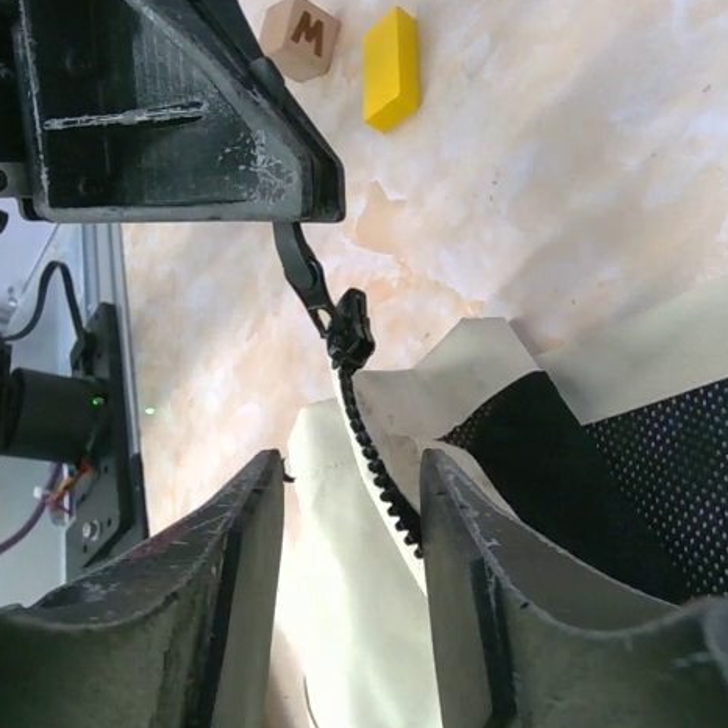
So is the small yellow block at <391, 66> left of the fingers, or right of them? right
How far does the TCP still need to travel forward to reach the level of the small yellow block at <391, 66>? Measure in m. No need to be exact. 0.22 m
